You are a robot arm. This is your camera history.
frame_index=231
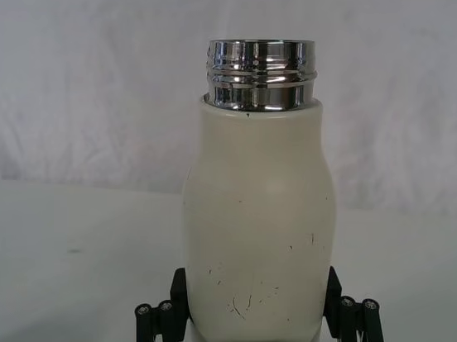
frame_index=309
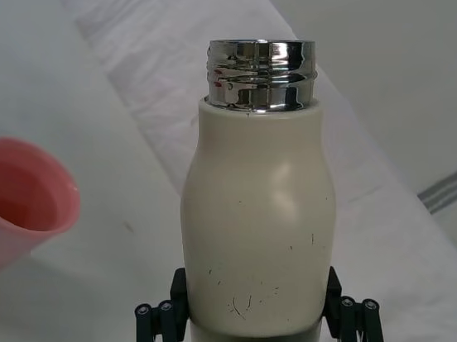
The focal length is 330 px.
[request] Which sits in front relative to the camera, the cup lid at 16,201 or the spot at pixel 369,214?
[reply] the cup lid at 16,201
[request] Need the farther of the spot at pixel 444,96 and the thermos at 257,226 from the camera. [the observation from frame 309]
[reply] the spot at pixel 444,96
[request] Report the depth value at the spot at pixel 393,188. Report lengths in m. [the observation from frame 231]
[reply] 0.499 m
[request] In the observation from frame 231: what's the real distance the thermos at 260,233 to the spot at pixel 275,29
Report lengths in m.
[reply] 0.408 m
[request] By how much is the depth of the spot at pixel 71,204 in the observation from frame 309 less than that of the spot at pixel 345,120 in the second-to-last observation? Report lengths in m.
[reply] 0.260 m
